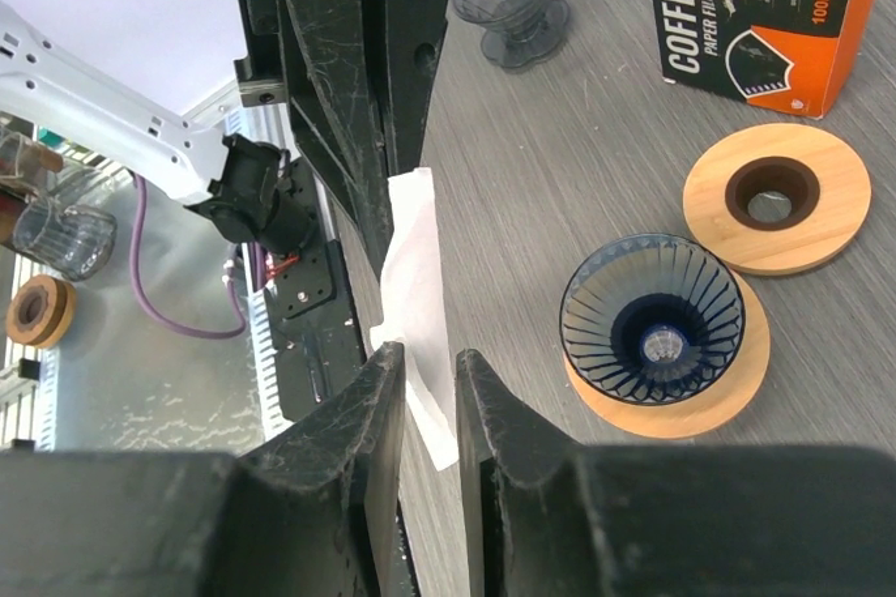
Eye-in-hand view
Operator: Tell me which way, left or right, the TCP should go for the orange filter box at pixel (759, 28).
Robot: It's right for the orange filter box.
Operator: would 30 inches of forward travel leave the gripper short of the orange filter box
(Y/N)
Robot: N.
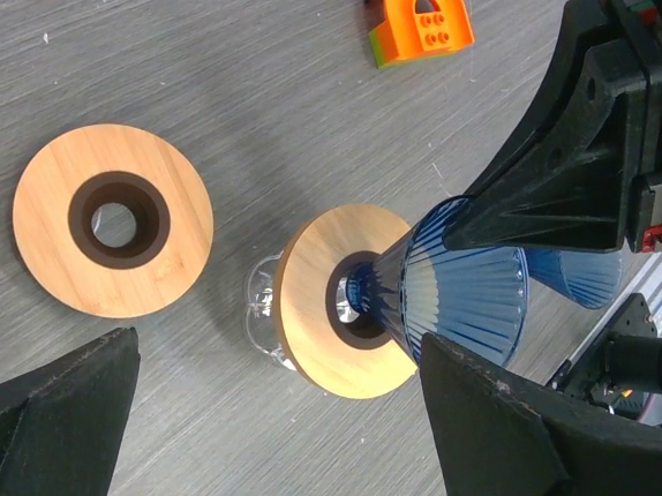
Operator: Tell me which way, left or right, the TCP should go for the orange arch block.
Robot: It's right for the orange arch block.
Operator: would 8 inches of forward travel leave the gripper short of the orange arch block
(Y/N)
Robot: Y.
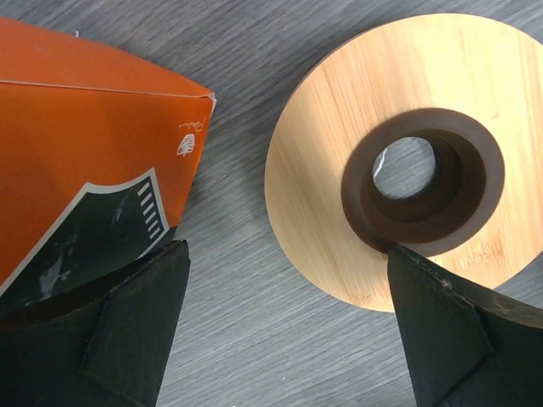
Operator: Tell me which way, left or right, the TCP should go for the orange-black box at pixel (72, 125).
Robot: It's left for the orange-black box.
